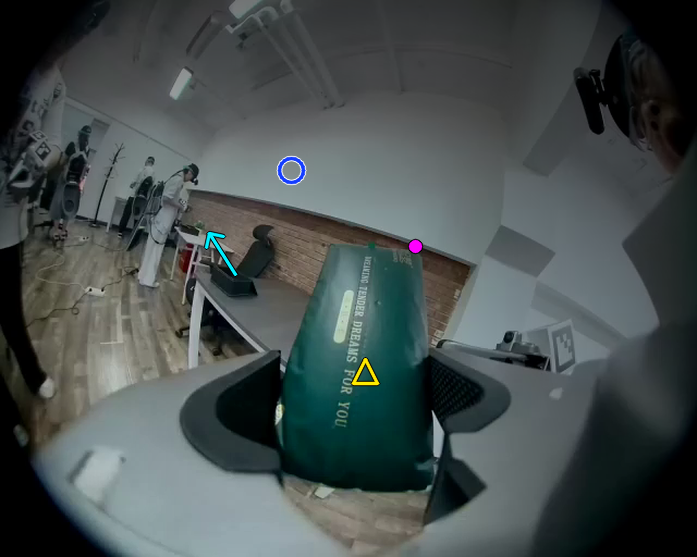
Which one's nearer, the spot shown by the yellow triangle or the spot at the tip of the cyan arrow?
The spot shown by the yellow triangle
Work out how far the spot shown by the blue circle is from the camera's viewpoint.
1.42 metres
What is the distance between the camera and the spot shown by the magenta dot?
1.13 metres
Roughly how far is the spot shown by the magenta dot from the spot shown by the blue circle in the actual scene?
1.39 metres
